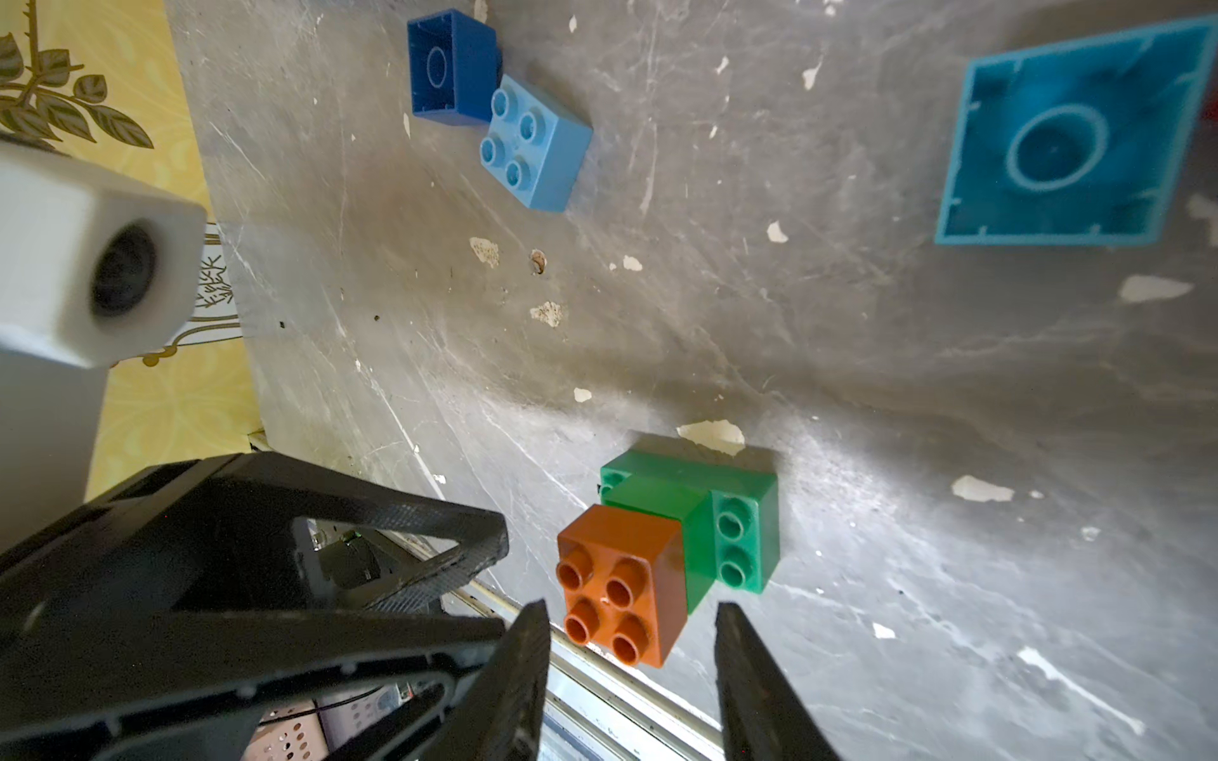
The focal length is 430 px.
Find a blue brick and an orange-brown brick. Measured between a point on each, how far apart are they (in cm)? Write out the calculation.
Blue brick: pixel (1076, 120), depth ≈ 7.9 cm
Orange-brown brick: pixel (619, 569), depth ≈ 11.2 cm
Offset in the image plane ≈ 12.4 cm
Depth offset = 11.2 - 7.9 = 3.3 cm
Total distance = sqrt(offset in the image plane^2 + depth offset^2) = sqrt(12.4^2 + 3.3^2) = 12.8 cm
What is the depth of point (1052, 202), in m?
0.083
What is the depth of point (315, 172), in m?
0.290
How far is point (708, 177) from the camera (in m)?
0.140
